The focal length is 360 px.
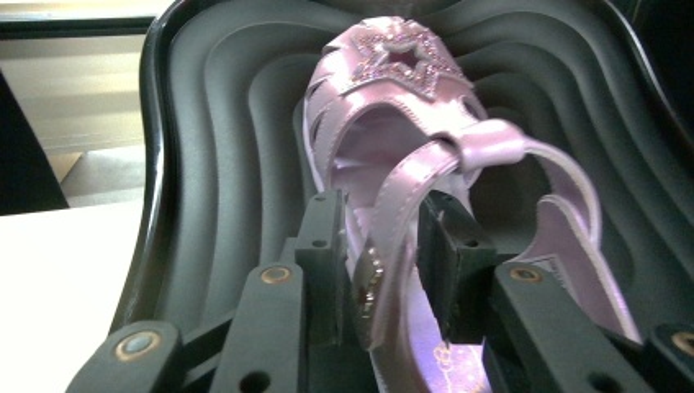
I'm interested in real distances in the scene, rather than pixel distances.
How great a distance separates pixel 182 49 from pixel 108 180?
1741 mm

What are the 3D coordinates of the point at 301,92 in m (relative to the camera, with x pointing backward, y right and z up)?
(-0.184, -0.023, 0.054)

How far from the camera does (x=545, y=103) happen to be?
0.195 meters

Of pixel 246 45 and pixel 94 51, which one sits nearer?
pixel 246 45

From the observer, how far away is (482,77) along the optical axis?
20.5 centimetres

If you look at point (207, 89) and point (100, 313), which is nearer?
point (207, 89)

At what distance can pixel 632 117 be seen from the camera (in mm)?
189

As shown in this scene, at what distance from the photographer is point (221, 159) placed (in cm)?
16.3

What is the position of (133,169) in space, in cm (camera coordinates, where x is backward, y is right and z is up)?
(-168.7, -101.7, 12.6)

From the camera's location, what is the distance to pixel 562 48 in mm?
212

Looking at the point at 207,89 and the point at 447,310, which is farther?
the point at 207,89

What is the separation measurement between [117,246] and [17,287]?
7.6 centimetres

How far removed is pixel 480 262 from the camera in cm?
7.6

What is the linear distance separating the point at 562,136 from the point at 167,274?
201 mm

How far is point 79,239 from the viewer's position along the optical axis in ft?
1.122

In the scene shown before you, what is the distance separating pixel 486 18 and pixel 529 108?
0.216ft

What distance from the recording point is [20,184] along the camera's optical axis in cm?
112.1
